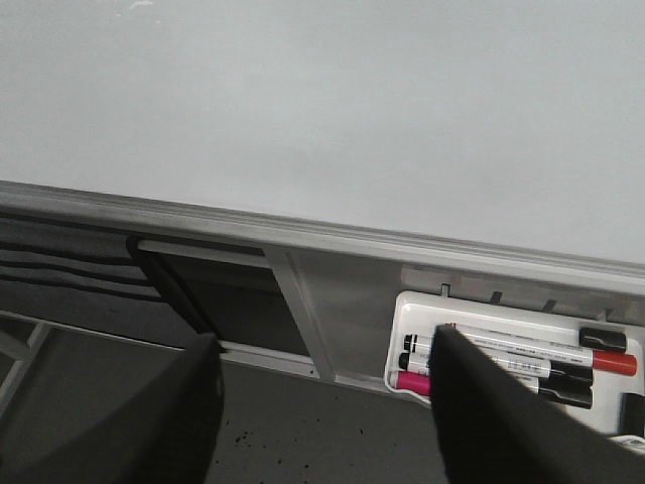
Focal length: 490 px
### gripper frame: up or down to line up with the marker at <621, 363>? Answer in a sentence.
It's down in the gripper's frame.

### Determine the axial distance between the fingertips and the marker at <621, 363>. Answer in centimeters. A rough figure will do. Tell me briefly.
The marker at <621, 363>: 22 centimeters.

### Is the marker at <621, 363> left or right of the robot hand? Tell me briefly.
Hmm, right.

